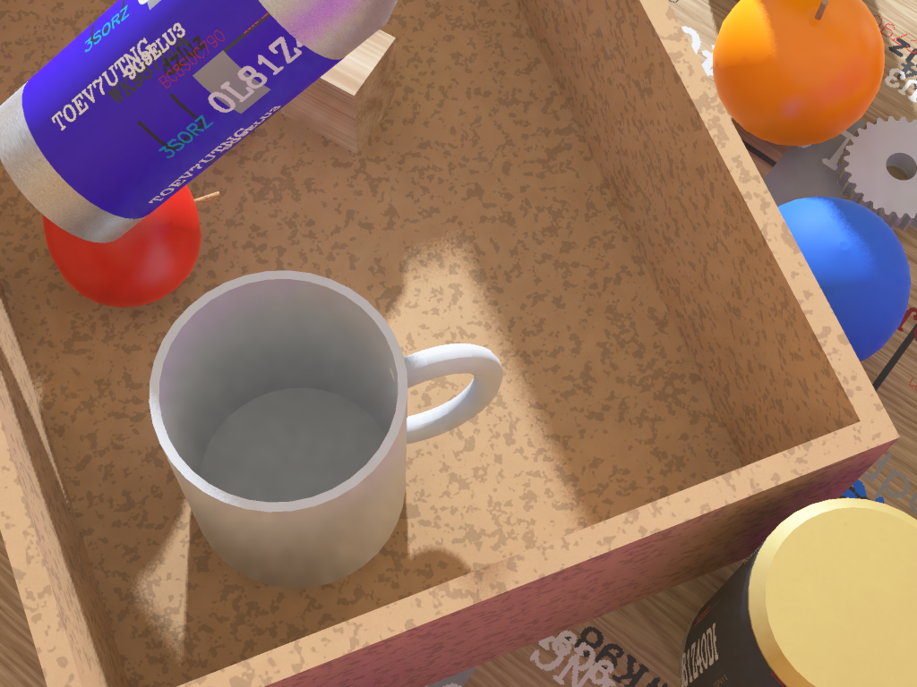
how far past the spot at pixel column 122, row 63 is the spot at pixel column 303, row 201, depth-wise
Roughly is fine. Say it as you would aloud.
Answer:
one hundred forty-two millimetres
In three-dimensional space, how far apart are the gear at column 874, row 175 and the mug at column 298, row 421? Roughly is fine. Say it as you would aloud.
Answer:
two hundred fifty-six millimetres
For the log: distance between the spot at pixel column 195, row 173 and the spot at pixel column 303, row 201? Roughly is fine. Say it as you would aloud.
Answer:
one hundred thirteen millimetres
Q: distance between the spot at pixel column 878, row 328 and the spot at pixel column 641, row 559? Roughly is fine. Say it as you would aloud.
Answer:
one hundred forty-one millimetres
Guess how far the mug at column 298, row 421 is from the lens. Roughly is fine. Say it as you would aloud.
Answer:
five hundred sixty-five millimetres
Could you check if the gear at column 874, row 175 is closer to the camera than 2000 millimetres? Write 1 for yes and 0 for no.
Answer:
1
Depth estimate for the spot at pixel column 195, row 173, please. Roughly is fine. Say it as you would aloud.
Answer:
four hundred ninety-four millimetres
